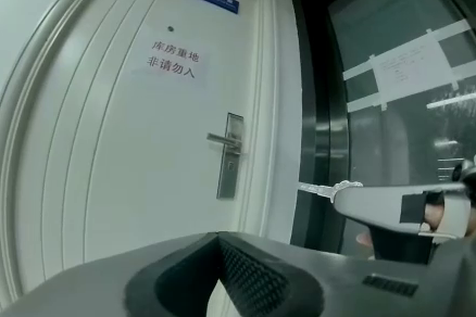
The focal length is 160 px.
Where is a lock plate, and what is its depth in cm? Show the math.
Pixel: (228, 161)
Edge pixels: (226, 198), (234, 114)
Span in the image = sqrt((234 - 226)^2 + (198 - 114)^2) = 84 px
Physical span: about 33.4 cm
Depth = focal length * physical span / span in the image = 160 * 33.4 / 84 = 63.6 cm
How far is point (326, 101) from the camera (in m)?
0.73
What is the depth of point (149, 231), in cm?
50.0
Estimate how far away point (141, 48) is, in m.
0.54
